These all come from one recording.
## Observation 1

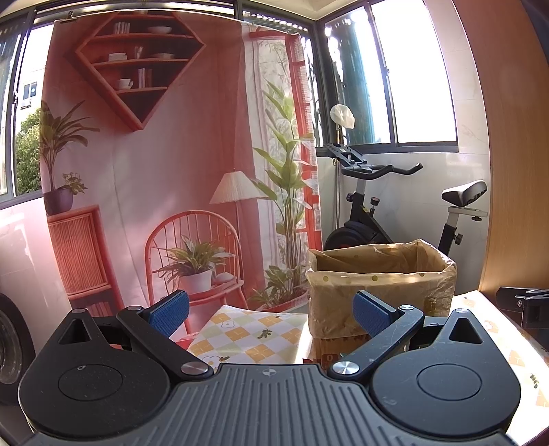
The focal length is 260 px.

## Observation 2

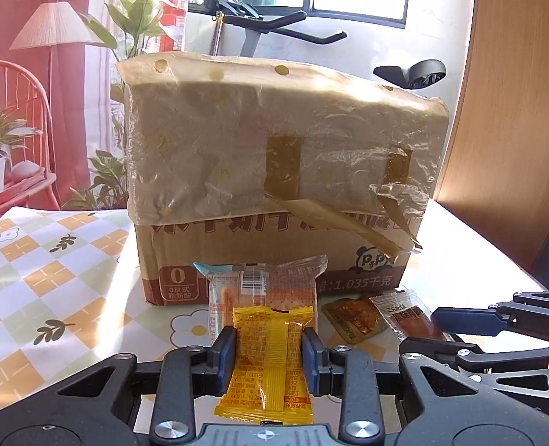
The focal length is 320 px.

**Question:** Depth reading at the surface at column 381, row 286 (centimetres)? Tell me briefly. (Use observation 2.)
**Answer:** Maybe 35.6cm.

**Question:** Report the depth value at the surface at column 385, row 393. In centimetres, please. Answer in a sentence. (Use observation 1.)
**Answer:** It's about 4.8cm away.

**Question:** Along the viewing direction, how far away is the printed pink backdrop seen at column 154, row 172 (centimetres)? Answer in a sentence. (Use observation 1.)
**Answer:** That's 83.0cm.

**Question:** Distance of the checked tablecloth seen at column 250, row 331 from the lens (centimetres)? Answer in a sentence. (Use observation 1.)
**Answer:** The checked tablecloth seen at column 250, row 331 sits about 67.3cm away.

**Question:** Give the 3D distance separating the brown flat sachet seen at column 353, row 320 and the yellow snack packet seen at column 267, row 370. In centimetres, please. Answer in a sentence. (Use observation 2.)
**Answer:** The distance is about 20.6cm.

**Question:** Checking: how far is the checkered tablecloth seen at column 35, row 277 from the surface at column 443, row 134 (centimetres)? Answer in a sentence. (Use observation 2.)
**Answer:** It comes to 47.9cm.

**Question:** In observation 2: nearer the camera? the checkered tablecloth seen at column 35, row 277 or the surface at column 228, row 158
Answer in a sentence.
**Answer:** That's the surface at column 228, row 158.

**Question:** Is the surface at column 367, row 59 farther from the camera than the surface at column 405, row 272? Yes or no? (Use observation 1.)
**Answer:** Yes.

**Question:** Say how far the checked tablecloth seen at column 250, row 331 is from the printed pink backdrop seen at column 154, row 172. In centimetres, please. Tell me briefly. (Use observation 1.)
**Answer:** 62.3cm

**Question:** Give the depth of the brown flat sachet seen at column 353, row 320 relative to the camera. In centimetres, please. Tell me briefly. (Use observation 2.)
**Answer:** Somewhere near 31.2cm.

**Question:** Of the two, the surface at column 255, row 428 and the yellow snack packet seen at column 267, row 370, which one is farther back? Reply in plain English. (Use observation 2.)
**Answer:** Looks like the yellow snack packet seen at column 267, row 370.

